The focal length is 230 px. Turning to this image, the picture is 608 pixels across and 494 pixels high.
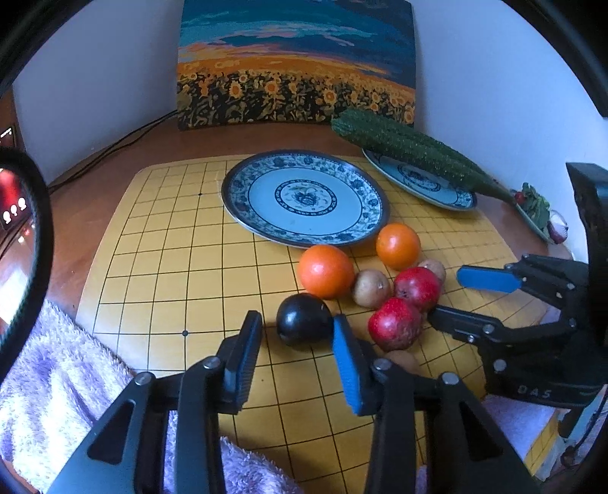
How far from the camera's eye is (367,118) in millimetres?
273

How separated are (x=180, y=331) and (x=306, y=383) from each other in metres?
0.077

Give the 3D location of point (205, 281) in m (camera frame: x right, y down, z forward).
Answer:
(-0.058, 0.014, 0.143)

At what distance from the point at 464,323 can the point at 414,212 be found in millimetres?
147

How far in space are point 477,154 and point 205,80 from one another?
2.026 feet

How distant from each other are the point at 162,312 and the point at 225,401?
84 mm

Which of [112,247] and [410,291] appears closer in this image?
[410,291]

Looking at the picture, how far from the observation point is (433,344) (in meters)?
0.128

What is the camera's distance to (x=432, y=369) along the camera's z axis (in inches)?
4.61

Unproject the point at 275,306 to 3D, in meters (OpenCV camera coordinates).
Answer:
(-0.011, 0.028, 0.137)

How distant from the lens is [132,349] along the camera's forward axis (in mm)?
106

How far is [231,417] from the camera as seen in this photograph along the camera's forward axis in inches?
3.67

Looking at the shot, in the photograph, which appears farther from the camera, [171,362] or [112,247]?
[112,247]

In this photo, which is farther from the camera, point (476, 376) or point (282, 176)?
point (282, 176)

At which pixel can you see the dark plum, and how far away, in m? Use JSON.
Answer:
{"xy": [304, 323], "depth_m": 0.107}

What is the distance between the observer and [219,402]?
0.216 feet

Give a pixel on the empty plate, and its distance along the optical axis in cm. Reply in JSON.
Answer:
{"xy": [243, 213], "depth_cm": 17.4}

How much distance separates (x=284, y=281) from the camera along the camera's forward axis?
0.150 meters

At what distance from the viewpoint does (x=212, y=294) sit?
13.7cm
